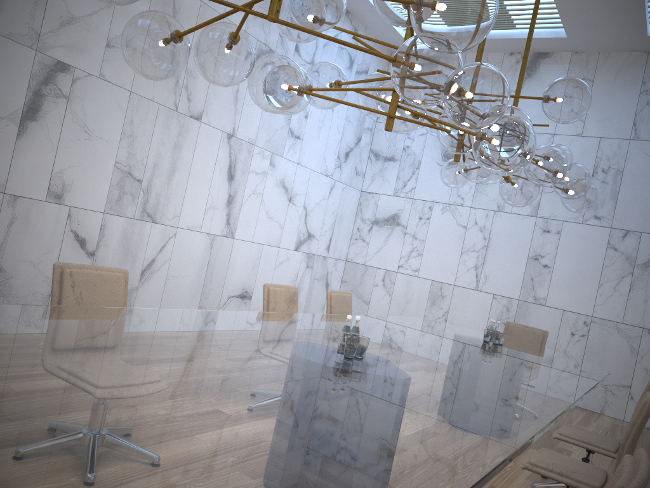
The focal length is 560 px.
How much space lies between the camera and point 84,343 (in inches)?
82.7

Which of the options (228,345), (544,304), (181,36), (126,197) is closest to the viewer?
(181,36)

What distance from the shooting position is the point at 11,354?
5.82 ft

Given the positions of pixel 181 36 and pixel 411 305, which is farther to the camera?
pixel 411 305

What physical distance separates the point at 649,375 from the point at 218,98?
651cm

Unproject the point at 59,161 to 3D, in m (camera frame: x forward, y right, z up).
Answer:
(5.17, -2.44, 0.76)

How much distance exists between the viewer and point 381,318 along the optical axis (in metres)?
5.46

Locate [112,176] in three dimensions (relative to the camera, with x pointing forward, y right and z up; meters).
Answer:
(5.66, -2.14, 0.68)

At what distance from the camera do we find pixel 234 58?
97.3 inches

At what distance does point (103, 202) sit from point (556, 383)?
14.5ft

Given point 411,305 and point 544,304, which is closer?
point 544,304

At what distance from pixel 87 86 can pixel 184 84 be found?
1.19 metres

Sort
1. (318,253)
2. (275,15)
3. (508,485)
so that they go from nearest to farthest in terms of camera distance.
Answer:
(275,15), (508,485), (318,253)

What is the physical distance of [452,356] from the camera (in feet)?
12.8

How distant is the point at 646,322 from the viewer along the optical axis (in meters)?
7.42

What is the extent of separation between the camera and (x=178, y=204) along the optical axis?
645 centimetres

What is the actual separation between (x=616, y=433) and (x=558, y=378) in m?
3.41

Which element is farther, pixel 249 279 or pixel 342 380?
pixel 249 279

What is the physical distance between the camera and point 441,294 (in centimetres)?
891

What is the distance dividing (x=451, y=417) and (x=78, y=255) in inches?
175

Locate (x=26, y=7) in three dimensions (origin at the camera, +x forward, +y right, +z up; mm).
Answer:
(4686, -2486, 1963)

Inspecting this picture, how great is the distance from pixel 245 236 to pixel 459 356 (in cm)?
417

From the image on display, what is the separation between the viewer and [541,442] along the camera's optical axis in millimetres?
5416
